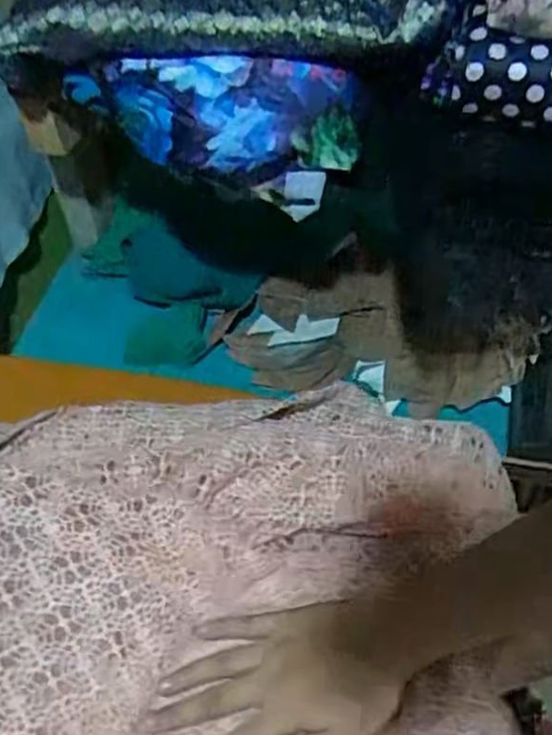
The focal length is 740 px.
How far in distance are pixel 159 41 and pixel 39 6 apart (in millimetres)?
102

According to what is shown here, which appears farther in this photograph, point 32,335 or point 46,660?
point 32,335

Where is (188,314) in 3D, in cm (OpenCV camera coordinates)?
(-9.2, -5.5, 79.0)

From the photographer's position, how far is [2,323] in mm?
842

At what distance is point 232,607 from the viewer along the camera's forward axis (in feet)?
1.520

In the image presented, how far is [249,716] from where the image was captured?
0.427 m

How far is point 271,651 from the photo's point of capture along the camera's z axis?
1.426 feet

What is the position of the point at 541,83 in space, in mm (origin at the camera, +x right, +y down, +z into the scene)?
(157, -168, 451)

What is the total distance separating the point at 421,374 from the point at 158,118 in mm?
352

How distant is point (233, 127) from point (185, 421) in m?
0.208

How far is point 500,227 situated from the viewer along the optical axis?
60.6cm

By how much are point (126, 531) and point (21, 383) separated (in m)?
0.247

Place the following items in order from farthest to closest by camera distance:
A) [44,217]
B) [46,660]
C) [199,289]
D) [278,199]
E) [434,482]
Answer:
[44,217] > [199,289] > [278,199] > [434,482] > [46,660]

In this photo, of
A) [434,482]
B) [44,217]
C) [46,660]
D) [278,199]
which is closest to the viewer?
[46,660]

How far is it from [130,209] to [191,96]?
1.065 ft

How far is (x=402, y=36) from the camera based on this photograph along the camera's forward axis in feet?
1.606

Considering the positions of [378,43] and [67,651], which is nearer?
[67,651]

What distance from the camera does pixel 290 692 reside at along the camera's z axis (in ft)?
1.360

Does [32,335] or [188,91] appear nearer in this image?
[188,91]

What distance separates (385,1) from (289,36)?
0.067 meters

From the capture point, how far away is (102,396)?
63.7 centimetres

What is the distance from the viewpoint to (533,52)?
449 millimetres

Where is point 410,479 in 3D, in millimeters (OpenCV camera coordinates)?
(89, 75, 488)
